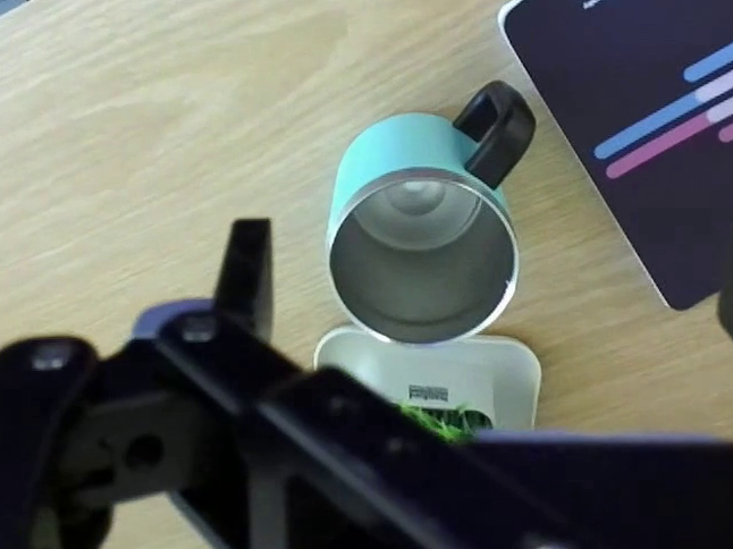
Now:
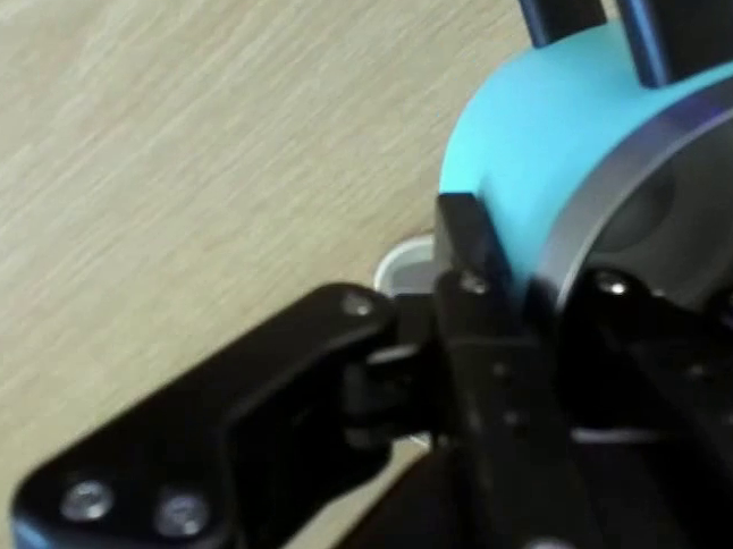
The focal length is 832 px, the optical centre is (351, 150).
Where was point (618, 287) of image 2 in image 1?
on the gripper
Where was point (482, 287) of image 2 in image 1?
on the gripper
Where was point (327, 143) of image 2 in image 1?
[309, 242]
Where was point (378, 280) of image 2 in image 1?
[319, 347]
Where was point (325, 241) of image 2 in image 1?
[291, 306]
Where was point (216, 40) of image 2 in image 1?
[252, 155]
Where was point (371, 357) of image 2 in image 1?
on the gripper
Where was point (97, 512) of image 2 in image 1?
on the gripper
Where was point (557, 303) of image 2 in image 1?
on the gripper
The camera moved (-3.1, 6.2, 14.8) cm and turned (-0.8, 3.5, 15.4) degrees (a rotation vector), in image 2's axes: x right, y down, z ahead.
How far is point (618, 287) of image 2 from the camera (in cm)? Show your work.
Same point in image 1: it moves with the camera, so can't triangulate
Estimated depth ≈ 12.7 cm
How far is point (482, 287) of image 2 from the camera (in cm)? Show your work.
Same point in image 1: it moves with the camera, so can't triangulate
Estimated depth ≈ 12.7 cm
